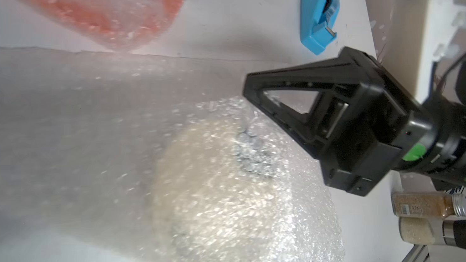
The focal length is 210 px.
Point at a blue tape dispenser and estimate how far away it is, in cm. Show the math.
Pixel: (320, 2)
Endpoints: (300, 17), (336, 17)
Span in pixels = 336 − 300 = 36 px
True span ≈ 6.0 cm
Distance = focal length × true span ÷ span in pixels = 210 × 6.0 ÷ 36 = 35.0 cm
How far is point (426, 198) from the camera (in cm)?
43.7
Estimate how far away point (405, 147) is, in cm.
13.2
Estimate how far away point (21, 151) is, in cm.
14.4
